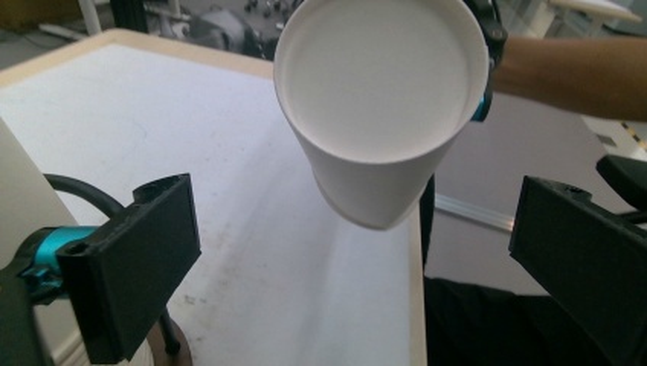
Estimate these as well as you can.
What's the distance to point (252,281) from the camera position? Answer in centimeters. The camera is 25.7 cm from point (252,281).
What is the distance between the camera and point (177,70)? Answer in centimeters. I'd estimate 50.8 cm.
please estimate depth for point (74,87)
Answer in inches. 16.7 in.
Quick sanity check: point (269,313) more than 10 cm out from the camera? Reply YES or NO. YES
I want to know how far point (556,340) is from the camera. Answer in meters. I'd say 0.357 m.
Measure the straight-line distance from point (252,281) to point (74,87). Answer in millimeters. I'd say 373 mm.
